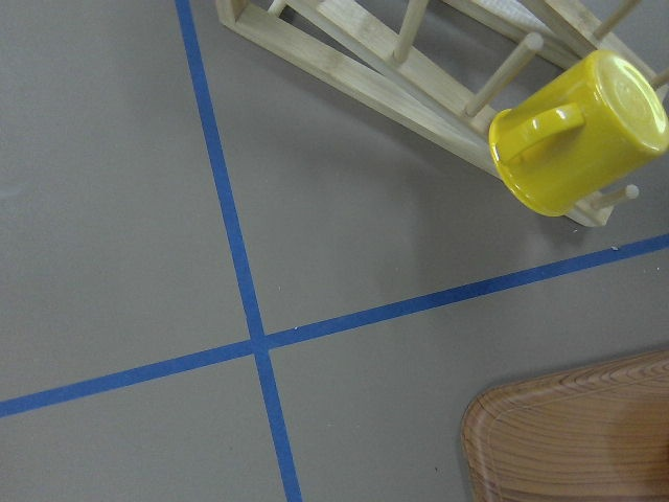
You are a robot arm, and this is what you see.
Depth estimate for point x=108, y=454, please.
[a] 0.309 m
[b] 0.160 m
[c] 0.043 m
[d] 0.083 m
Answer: a
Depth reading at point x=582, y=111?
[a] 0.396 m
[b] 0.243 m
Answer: b
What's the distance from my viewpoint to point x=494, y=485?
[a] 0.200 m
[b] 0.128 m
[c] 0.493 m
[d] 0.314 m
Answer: d
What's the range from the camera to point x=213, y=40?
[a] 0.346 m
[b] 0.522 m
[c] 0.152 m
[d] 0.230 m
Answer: a
